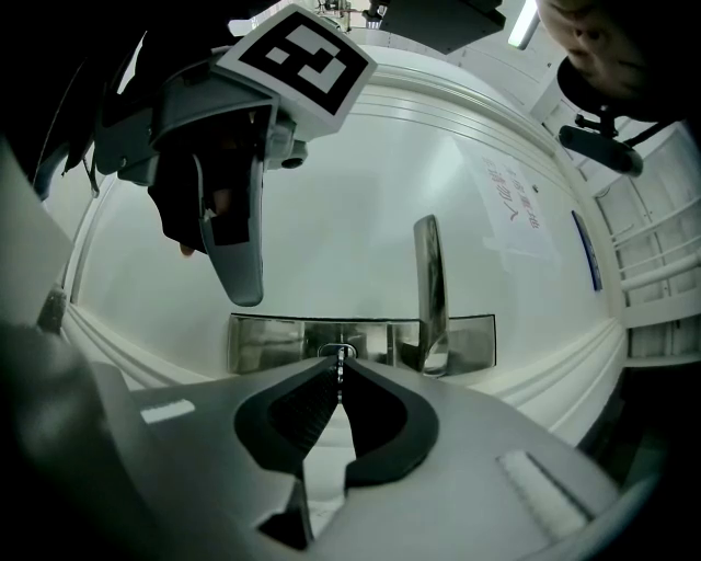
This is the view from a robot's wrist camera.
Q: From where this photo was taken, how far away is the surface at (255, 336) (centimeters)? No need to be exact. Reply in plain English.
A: I'd estimate 16 centimetres.
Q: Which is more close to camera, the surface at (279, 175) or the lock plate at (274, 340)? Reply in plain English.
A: Pretty sure it's the lock plate at (274, 340).
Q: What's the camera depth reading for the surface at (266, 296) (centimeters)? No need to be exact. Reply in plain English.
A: The depth is 18 centimetres.
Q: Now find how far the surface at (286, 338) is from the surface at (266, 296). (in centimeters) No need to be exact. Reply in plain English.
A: About 5 centimetres, straight-line.
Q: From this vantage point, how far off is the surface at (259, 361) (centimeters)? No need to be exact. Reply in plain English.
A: Looks like 16 centimetres.
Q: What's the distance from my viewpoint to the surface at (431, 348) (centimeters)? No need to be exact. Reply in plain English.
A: 11 centimetres or so.
